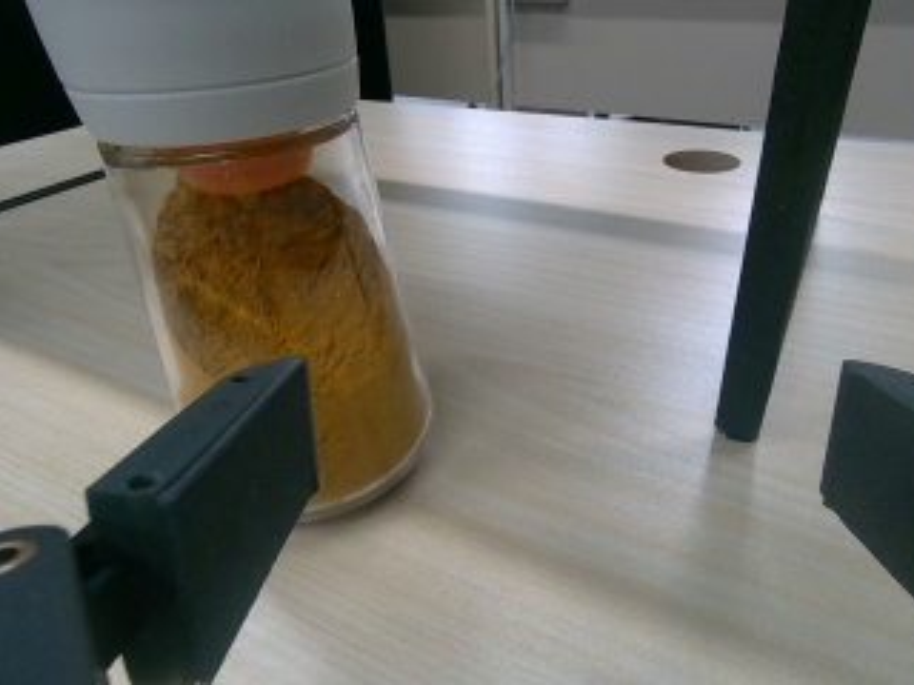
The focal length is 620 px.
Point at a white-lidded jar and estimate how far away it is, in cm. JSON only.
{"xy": [209, 81], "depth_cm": 8.1}
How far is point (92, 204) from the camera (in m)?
0.301
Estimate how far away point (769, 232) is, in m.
0.112
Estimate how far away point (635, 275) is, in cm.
21.5
